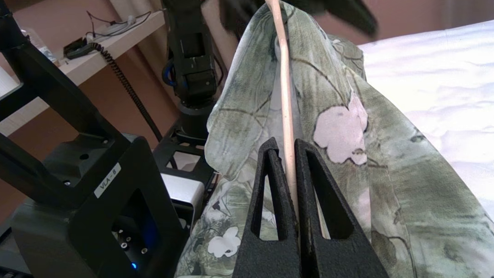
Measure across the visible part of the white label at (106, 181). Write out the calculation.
Actual size ≈ 3.7 cm
Edges: (95, 196), (119, 165)
Size in the image = √((119 − 95)² + (196 − 165)²) = 39 px
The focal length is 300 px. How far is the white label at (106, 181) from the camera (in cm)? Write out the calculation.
Depth = focal length × actual size ÷ size in the image = 300 × 3.7 ÷ 39 = 28.5 cm
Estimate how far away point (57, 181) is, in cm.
24.5
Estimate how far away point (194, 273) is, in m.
0.39
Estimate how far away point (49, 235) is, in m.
0.25
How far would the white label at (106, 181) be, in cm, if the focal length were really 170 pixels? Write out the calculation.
Depth = focal length × actual size ÷ size in the image = 170 × 3.7 ÷ 39 = 16.1 cm
